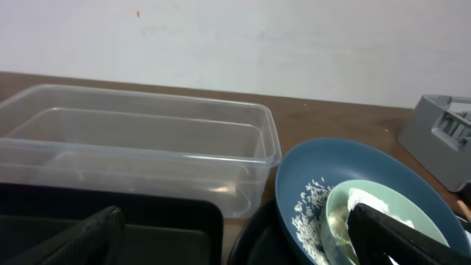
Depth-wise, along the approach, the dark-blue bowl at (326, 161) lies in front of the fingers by 21.4 centimeters.
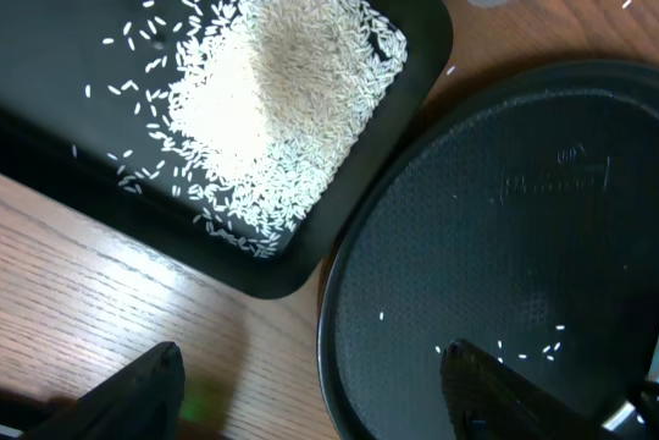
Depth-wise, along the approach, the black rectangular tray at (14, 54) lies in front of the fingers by 15.3 centimeters.
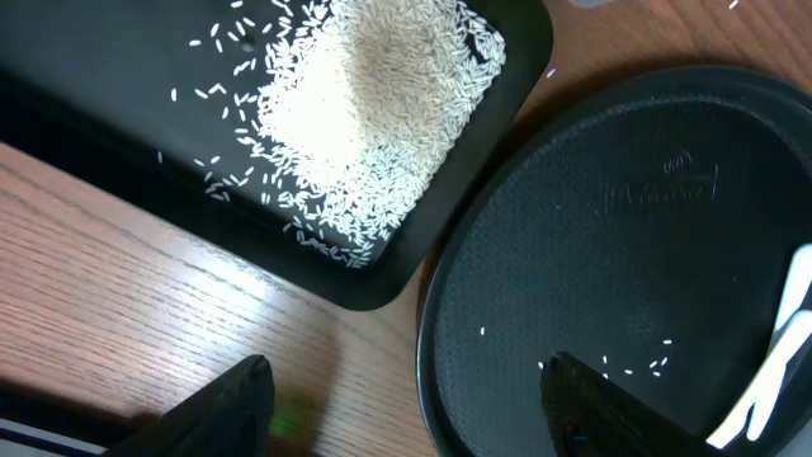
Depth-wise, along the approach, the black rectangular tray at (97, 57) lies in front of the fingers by 15.3 centimeters.
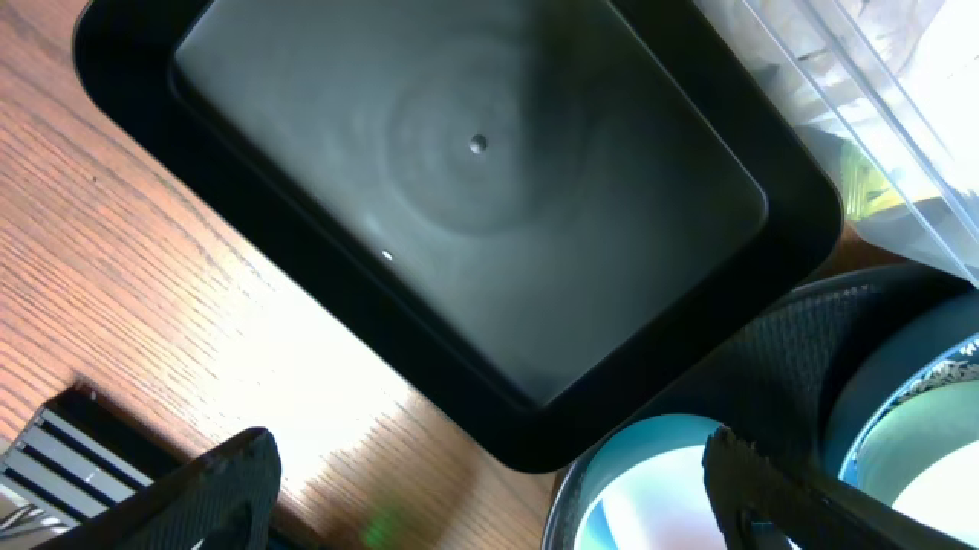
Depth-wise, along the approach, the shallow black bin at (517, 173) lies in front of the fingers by 16.3 centimeters.
